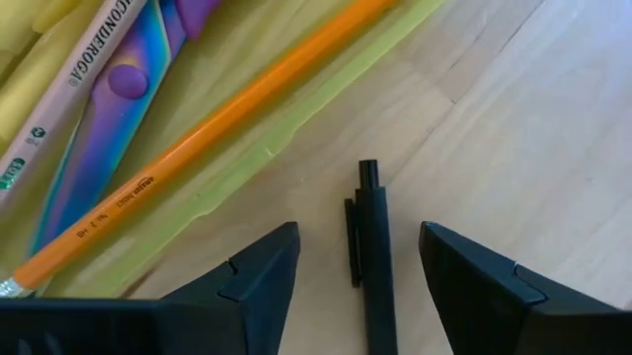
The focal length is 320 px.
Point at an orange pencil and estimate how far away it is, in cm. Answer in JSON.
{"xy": [208, 129], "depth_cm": 8.7}
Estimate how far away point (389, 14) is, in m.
0.092
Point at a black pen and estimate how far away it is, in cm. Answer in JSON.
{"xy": [374, 258], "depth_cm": 9.5}
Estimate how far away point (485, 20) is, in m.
0.094
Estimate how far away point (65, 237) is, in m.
0.084
